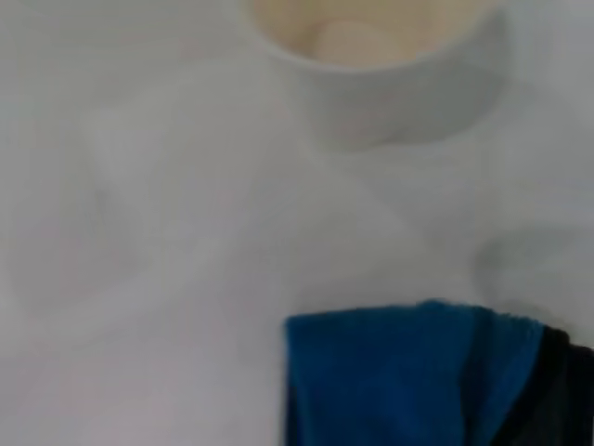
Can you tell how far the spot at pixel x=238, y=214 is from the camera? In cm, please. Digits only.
23.1
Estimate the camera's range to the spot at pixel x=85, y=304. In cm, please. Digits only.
22.6
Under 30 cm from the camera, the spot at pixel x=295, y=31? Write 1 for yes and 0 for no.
1
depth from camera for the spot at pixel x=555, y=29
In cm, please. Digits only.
23.7
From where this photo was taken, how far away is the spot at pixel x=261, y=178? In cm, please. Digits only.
23.4
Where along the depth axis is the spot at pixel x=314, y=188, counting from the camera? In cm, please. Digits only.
23.1
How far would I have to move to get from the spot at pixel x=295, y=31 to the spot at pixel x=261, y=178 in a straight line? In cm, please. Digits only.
6.6
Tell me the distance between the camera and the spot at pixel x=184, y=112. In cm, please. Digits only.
24.5
